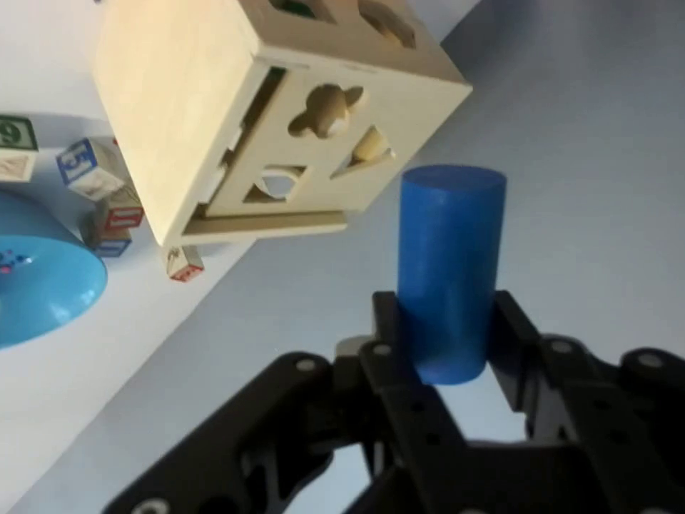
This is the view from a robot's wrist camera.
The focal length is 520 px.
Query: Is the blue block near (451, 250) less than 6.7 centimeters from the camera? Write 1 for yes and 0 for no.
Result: 0
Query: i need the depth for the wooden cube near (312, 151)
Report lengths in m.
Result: Approx. 0.300 meters
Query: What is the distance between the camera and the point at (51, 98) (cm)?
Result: Approx. 35.1 centimeters
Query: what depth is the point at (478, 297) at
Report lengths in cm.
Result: Approx. 14.7 centimeters
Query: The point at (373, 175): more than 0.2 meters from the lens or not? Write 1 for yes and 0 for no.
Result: 1
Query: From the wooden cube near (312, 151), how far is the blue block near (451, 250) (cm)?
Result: Approx. 17.5 centimeters
